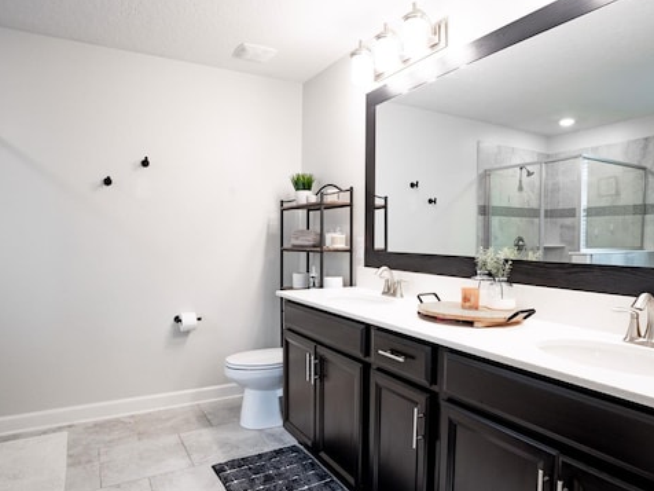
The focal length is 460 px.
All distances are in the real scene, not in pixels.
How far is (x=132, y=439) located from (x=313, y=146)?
2257 mm

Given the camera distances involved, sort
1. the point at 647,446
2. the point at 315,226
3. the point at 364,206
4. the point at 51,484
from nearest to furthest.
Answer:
the point at 647,446 → the point at 51,484 → the point at 364,206 → the point at 315,226

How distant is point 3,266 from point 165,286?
0.92m

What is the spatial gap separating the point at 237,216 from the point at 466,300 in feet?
6.44

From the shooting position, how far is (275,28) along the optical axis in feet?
8.74

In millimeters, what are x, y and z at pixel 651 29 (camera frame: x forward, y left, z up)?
(1472, -1018, 675)

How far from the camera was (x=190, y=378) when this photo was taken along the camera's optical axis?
3.20 meters

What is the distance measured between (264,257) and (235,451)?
144cm

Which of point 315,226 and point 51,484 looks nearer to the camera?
point 51,484

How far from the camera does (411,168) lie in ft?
8.13

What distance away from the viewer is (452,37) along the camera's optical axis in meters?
2.23

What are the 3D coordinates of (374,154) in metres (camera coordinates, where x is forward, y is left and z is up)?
(2.74, -0.28, 0.53)

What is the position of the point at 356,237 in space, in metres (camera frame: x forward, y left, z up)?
(2.93, -0.19, 0.05)

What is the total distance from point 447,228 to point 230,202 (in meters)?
1.70

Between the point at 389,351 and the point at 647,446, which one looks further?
the point at 389,351

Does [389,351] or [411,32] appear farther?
[411,32]

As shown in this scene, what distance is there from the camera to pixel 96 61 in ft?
9.57

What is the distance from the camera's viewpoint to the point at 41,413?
2.77 meters

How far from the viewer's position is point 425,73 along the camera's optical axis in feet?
7.81

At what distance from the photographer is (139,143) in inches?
119

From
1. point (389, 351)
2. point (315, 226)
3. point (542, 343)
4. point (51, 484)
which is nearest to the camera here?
point (542, 343)

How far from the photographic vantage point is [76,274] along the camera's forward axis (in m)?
2.87

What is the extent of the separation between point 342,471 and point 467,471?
0.80m
